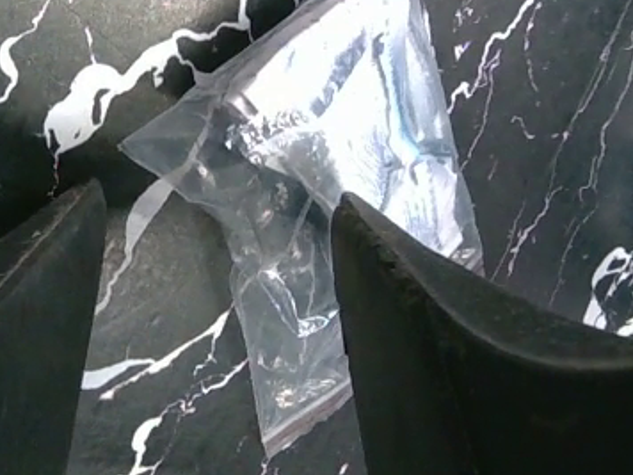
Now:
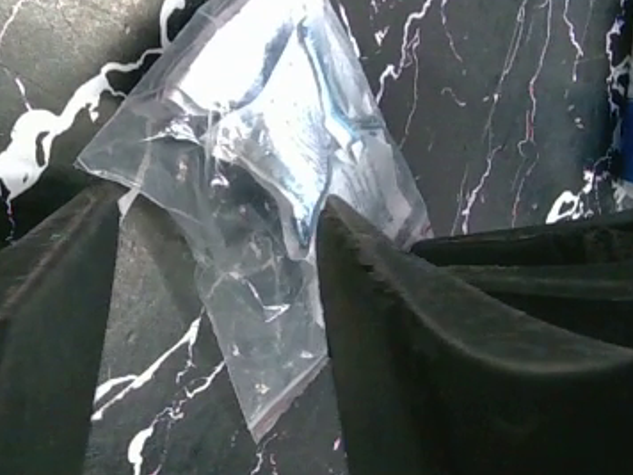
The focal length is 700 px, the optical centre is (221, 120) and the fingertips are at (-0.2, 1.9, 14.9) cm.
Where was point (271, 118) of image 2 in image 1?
[332, 137]
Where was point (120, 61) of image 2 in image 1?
[193, 29]
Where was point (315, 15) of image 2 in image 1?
[397, 31]
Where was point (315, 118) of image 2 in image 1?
[380, 136]
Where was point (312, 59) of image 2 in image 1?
[385, 76]
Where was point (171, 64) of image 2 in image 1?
[239, 64]
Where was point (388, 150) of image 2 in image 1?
[452, 179]
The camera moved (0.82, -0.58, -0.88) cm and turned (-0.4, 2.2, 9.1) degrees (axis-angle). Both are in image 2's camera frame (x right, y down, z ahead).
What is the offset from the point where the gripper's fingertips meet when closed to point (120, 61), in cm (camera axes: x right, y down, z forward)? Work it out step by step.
Same point in image 1: (193, 29)
Lens distortion: small
With the camera's turn undone = (193, 29) rotated by (0.4, -2.2, -9.1) degrees = (152, 32)
Shift in x = 152 - 120 = 32 px
Pixels from centre = 152 - 221 = -69 px
Depth = (focal length × move right - pixels from centre × move ahead) / shift = (700 × 0.82 - (-69) × (-0.88)) / 32 = (574 - 60.72) / 32 = 513.28 / 32 = 16.0 cm
Right of the camera = (x - centre x) × depth / focal length = (120 - 221) × 16.0 / 700 = -2.3 cm
Down from the camera = (y - centre y) × depth / focal length = (61 - 120) × 16.0 / 700 = -1.3 cm
Offset = (right, down, depth) - fingertips = (-2.3, -1.3, 16.0) - (-0.2, 1.9, 14.9) = (-2.1, -3.2, 1.1) cm
Would the fingertips close on that exact spot? no
